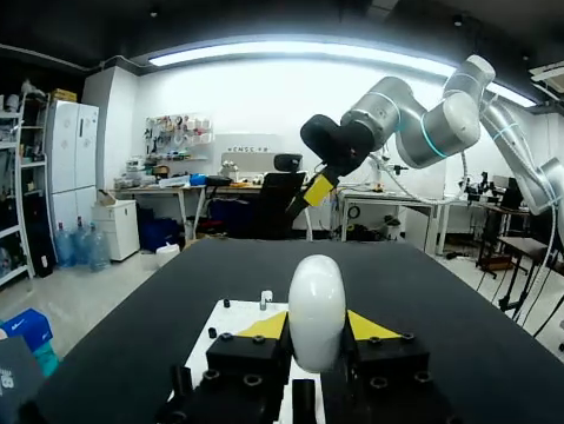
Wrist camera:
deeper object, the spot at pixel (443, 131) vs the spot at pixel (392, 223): The spot at pixel (392, 223)
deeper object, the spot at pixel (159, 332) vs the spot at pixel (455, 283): The spot at pixel (455, 283)
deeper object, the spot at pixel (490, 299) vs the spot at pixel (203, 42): The spot at pixel (203, 42)
